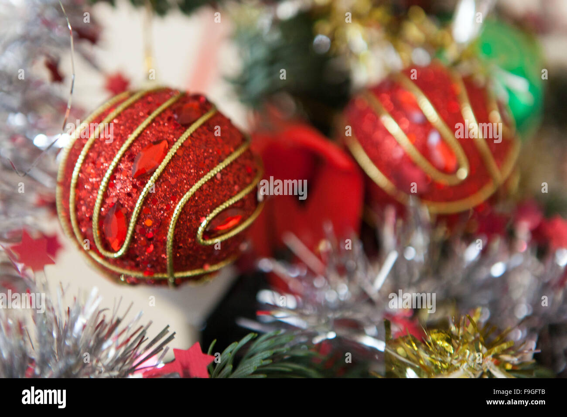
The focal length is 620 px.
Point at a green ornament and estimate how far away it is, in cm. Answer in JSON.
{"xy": [514, 71], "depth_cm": 35.3}
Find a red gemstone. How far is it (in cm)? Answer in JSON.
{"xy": [115, 227], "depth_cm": 22.8}
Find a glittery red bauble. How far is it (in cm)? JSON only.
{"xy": [158, 187], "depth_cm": 22.7}
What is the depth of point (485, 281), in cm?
29.2
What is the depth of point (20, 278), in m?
0.249
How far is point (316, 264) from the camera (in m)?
0.319
